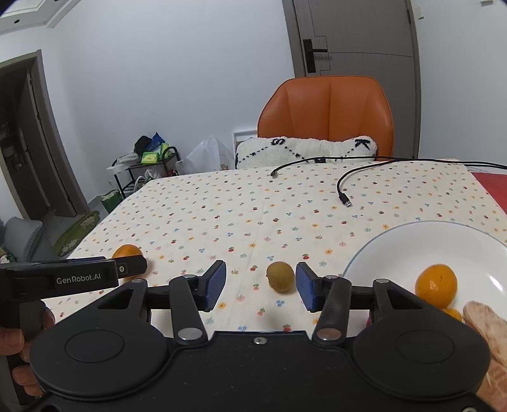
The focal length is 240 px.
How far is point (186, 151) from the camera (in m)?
1.823
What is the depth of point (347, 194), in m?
0.335
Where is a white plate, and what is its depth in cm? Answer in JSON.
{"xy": [404, 251], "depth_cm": 18.8}
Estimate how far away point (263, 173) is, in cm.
44.5
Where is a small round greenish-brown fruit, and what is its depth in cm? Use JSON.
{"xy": [280, 273], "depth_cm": 20.4}
